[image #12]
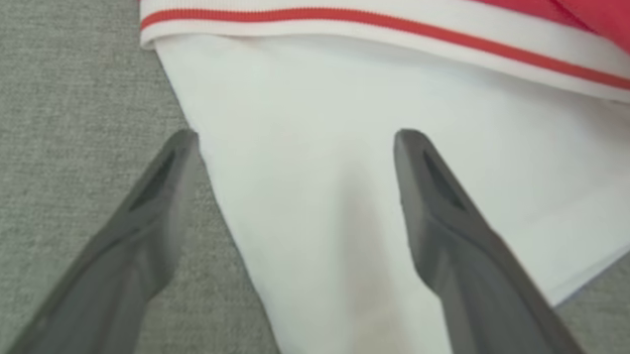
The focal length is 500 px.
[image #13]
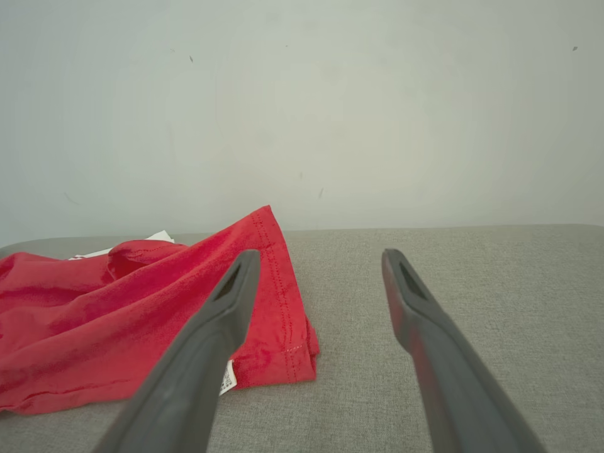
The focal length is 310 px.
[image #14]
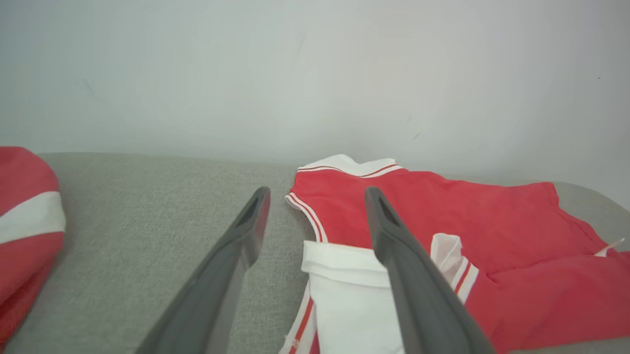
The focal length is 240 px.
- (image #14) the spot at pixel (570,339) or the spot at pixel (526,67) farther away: the spot at pixel (526,67)
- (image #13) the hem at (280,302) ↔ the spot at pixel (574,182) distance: 51.8 centimetres
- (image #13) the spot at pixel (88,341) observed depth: 23.6 centimetres
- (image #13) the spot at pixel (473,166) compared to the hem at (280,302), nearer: the hem at (280,302)
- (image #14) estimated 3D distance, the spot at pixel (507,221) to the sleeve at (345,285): 23.9 centimetres
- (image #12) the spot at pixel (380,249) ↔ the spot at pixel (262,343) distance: 3.5 centimetres
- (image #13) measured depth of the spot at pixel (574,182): 45.2 centimetres
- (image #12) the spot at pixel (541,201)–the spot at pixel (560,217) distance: 0.6 centimetres
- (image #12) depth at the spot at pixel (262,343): 11.4 centimetres
